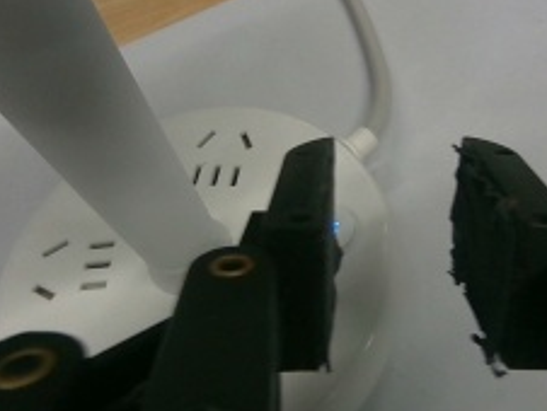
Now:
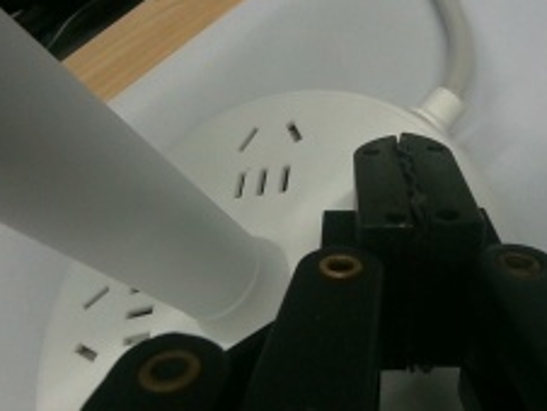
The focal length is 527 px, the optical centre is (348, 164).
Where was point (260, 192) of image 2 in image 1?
[213, 183]
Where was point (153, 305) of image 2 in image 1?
[111, 261]
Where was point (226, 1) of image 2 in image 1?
[177, 4]
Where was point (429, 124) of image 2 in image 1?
[351, 152]
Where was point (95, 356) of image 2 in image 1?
[53, 296]
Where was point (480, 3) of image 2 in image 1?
[401, 63]
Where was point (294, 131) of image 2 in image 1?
[245, 140]
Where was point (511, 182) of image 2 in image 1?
[404, 208]
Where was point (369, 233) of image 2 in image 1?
on the gripper
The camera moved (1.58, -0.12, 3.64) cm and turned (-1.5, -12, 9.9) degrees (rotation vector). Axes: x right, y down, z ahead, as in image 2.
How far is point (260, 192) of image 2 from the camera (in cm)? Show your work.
In image 1: (213, 183)
Lens distortion: small
Without the rotation = (213, 183) rotated by (1.5, 12, -9.9) degrees = (330, 182)
Shift in x = 330 - 260 = 70 px
Pixels from centre = 330 - 348 = -18 px
Depth = (focal length × move right - pixels from centre × move ahead) / shift = (527 × 1.58 - (-18) × 3.64) / 70 = (832.66 - (-65.52)) / 70 = 898.18 / 70 = 12.8 cm
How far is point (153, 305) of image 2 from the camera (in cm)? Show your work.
In image 1: (111, 261)
Lens distortion: small
Without the rotation = (111, 261) rotated by (1.5, 12, -9.9) degrees = (251, 269)
Shift in x = 251 - 153 = 98 px
Pixels from centre = 251 - 348 = -97 px
Depth = (focal length × move right - pixels from centre × move ahead) / shift = (527 × 1.58 - (-97) × 3.64) / 98 = (832.66 - (-353.08)) / 98 = 1185.74 / 98 = 12.1 cm
